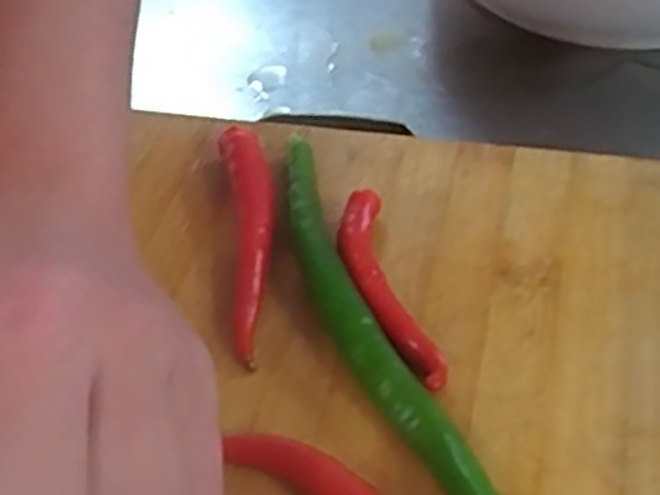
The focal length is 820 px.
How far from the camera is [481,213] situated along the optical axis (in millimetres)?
267

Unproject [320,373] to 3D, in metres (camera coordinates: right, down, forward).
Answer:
(-0.003, 0.035, 0.230)

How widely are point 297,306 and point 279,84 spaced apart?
15.5 centimetres

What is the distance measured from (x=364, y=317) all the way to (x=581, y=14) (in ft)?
0.609

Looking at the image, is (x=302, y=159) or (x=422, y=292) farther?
(x=302, y=159)

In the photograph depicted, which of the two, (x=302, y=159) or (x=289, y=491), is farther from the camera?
(x=302, y=159)

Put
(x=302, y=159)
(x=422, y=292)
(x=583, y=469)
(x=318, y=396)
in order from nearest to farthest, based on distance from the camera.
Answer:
(x=583, y=469) < (x=318, y=396) < (x=422, y=292) < (x=302, y=159)

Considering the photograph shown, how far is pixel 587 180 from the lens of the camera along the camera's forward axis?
0.903ft

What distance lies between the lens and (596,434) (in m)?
0.209

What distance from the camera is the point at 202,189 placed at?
0.947 ft

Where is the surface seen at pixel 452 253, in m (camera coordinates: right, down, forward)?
(0.038, 0.002, 0.256)

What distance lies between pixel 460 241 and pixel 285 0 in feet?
0.697

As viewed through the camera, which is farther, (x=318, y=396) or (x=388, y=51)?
(x=388, y=51)

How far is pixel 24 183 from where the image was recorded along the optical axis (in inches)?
8.83

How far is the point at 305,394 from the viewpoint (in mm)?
227

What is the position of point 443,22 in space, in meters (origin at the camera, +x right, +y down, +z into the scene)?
(0.055, -0.109, 0.399)

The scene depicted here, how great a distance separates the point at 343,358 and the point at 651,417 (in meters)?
0.081

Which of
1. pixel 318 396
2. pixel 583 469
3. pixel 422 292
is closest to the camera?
pixel 583 469

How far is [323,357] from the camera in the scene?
0.232 metres

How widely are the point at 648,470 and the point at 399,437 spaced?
0.061m

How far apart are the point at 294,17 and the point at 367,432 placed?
0.251 m

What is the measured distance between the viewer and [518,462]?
0.678 ft

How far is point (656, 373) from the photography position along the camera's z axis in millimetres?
220
